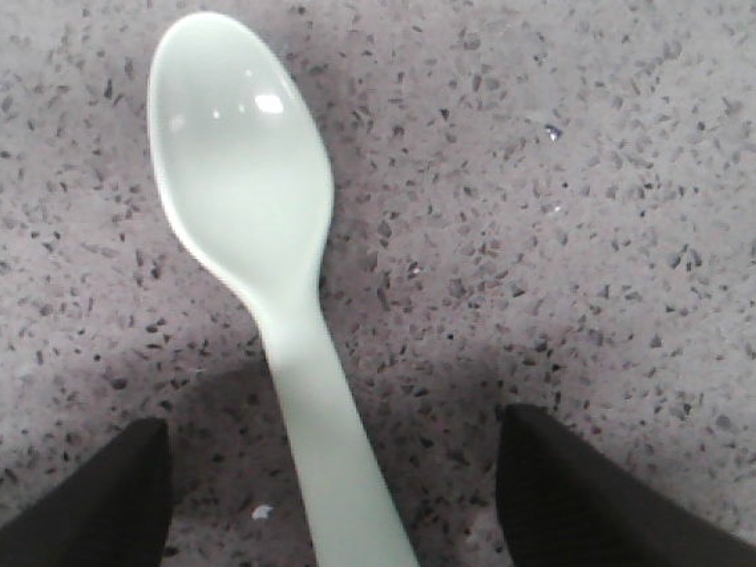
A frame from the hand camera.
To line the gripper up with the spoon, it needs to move 0.019 m to the left.
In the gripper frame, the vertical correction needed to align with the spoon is 0.049 m up.
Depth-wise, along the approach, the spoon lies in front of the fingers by 0.038 m.
